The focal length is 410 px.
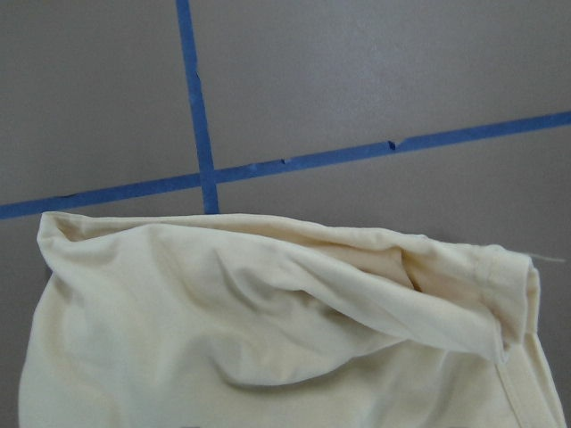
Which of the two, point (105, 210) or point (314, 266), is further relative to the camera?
point (105, 210)

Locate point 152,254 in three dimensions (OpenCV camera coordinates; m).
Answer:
(-0.081, 0.025, 0.248)

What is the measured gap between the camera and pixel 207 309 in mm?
239

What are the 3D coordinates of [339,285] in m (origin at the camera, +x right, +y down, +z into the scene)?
(0.029, 0.040, 0.223)

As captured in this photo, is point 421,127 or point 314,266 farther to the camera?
point 421,127

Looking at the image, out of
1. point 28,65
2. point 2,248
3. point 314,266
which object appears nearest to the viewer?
point 314,266

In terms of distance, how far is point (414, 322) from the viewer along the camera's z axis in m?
0.216

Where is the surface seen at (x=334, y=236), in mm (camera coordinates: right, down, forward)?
(29, 15, 251)

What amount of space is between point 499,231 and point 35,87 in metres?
0.339

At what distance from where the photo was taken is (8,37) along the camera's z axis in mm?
312

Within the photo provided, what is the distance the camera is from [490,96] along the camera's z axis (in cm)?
29.3

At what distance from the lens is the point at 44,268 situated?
265 millimetres

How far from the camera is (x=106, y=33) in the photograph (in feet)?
1.022

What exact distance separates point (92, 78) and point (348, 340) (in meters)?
0.255

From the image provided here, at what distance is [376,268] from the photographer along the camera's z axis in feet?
0.791

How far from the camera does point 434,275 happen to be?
230 millimetres

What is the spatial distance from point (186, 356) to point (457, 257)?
6.24 inches

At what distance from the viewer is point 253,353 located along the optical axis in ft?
0.769

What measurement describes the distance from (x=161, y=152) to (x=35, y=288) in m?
0.119

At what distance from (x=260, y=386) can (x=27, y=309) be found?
15.5cm

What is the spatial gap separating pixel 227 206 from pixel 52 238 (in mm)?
111

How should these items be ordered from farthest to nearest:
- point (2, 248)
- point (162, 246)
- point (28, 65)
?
1. point (28, 65)
2. point (2, 248)
3. point (162, 246)

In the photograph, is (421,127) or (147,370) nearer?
(147,370)
